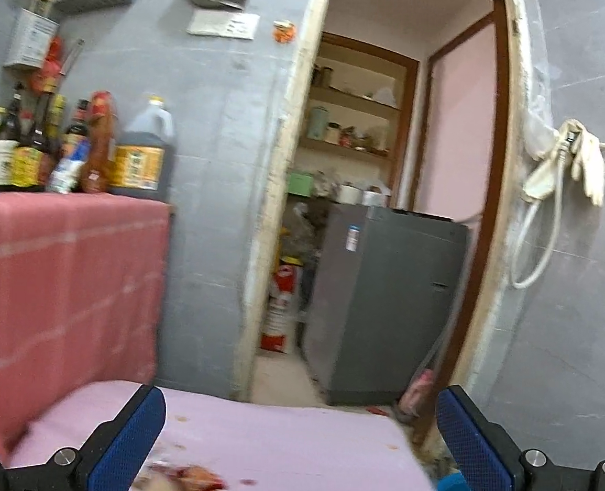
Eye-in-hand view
Q: How much distance separates the camera from pixel (116, 266)? I need it in cm.
A: 41.6 centimeters
Q: Could you work out the distance between pixel (52, 249) and pixel (116, 266)? I need it in cm.
A: 17.6 centimeters
Q: what is distance of pixel (52, 249) to the camera
I need it in cm.
A: 24.5 centimeters
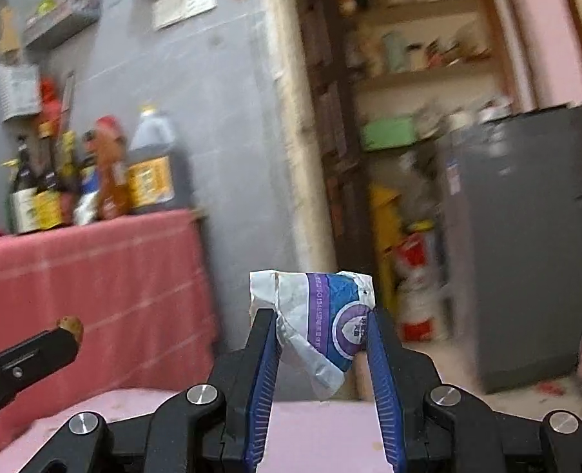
Q: How much distance separates the camera from pixel (523, 153)? I need it in cm.
A: 96.1 centimeters
Q: Could you work out the distance between pixel (370, 164) and pixel (258, 177)? I need it in cm.
A: 108.6 centimeters
Q: what is distance of pixel (370, 164) to the camera
I need it in cm.
A: 179.8 centimeters
